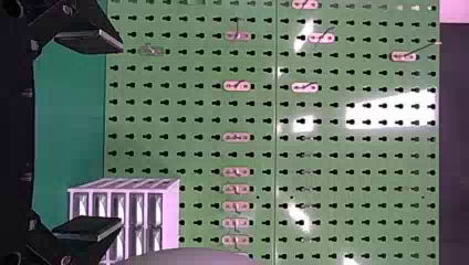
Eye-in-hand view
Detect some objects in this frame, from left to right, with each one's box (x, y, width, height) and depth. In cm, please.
white drawer organizer: [69, 178, 110, 86]; 53.2 cm
green pegboard: [105, 0, 334, 265]; 69.2 cm
pink pegboard hook: [222, 167, 29, 11]; 68.8 cm
pink pegboard hook: [222, 132, 29, 10]; 69.3 cm
pink pegboard hook: [222, 201, 28, 12]; 68.6 cm
pink pegboard hook: [222, 234, 28, 14]; 68.5 cm
pink pegboard hook: [223, 80, 28, 12]; 68.8 cm
pink pegboard hook: [223, 184, 27, 11]; 68.8 cm
pink pegboard hook: [223, 218, 27, 13]; 68.5 cm
pink pegboard hook: [225, 31, 27, 10]; 69.3 cm
pink pegboard hook: [292, 83, 27, 10]; 69.9 cm
pink pegboard hook: [309, 32, 26, 12]; 69.9 cm
pink pegboard hook: [390, 51, 27, 11]; 70.0 cm

